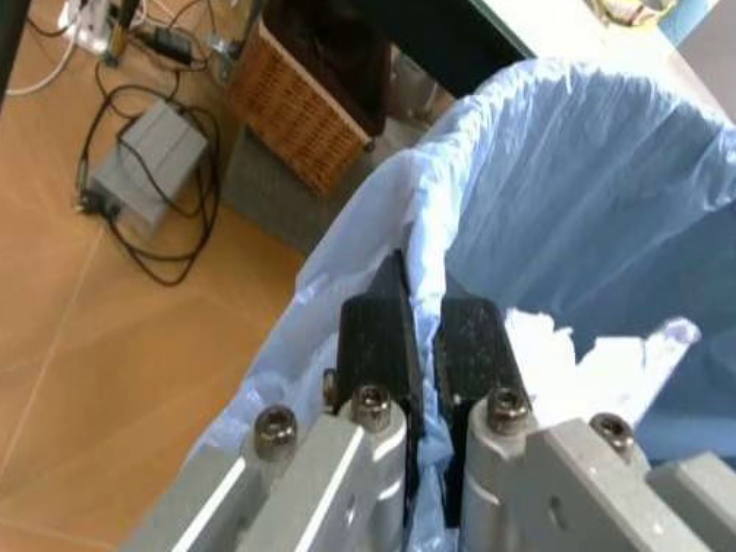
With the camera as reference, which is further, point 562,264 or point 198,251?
point 198,251

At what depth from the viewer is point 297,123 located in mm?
1052

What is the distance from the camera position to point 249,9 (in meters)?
1.451

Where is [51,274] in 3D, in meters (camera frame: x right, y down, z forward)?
(-0.553, -0.002, 0.825)

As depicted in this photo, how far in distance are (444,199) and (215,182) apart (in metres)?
1.071

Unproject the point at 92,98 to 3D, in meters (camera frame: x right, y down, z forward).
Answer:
(-0.595, -0.287, 1.023)

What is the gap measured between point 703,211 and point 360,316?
7.03 inches

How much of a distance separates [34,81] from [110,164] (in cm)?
21.8

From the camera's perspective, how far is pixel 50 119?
37.29 inches

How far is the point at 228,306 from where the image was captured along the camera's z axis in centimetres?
100.6

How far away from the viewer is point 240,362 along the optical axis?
0.964 metres

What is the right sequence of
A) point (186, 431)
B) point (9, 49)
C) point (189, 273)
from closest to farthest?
point (9, 49) < point (186, 431) < point (189, 273)

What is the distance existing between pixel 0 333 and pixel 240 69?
1.854ft

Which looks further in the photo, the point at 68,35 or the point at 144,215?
the point at 68,35

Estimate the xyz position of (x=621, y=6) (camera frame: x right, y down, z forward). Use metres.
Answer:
(0.263, -0.210, 0.488)

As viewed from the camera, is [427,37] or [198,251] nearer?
[427,37]

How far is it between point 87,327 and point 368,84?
711mm

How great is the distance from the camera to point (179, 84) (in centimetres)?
118.5

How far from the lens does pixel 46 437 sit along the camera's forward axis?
2.364 feet

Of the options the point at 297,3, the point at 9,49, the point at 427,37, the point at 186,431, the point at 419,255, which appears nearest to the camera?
the point at 419,255

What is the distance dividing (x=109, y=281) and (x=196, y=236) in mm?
200

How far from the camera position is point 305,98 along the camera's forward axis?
3.335ft

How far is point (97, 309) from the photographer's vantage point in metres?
0.845
